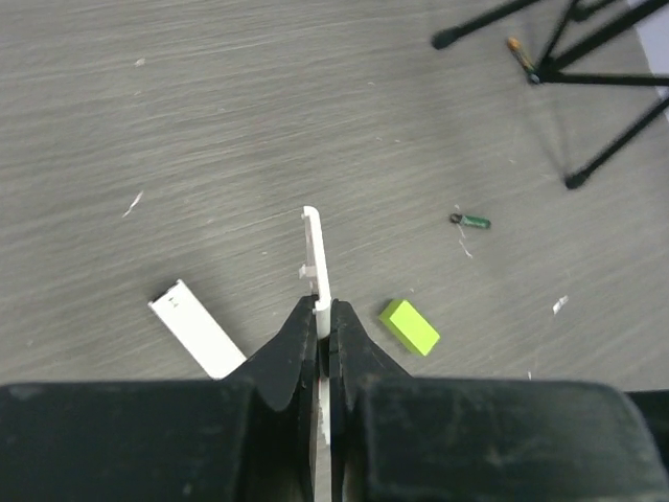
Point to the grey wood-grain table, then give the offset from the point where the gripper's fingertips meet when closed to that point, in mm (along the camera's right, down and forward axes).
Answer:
(96, 126), offset (-188, -120, 213)

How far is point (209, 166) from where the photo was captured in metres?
0.390

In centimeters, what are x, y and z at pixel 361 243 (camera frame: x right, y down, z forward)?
(2.5, -0.7, 43.0)

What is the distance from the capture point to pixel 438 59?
0.491 meters

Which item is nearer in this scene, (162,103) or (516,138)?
(162,103)

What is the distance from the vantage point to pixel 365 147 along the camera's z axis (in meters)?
0.445

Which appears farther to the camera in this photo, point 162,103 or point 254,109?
point 254,109

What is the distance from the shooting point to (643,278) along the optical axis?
0.557 metres

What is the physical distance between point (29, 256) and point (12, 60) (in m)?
0.156

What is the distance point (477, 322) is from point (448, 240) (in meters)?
0.090

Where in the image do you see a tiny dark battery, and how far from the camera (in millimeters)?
(473, 221), 470 millimeters

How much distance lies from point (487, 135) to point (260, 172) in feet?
0.855

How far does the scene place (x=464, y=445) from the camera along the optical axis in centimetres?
3.2

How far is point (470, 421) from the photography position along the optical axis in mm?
33

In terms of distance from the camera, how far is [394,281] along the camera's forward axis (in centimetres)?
43.7

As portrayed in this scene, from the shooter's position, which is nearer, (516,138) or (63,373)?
(63,373)

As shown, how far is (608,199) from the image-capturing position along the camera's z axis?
0.554 m

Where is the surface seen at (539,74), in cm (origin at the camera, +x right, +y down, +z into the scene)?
(23.5, -20.2, 51.6)

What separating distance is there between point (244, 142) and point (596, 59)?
0.479 m
